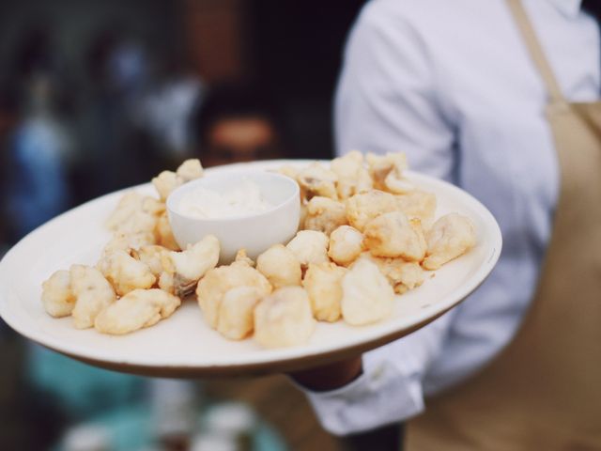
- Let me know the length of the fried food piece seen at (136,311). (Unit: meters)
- Best guess, 0.053m.
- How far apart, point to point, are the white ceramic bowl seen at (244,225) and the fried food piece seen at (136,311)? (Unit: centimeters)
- About 9.0cm, straight-line.
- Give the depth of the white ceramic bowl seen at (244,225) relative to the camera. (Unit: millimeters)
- 610mm from the camera.
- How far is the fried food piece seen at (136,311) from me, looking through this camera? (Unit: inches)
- Close to 22.4in.
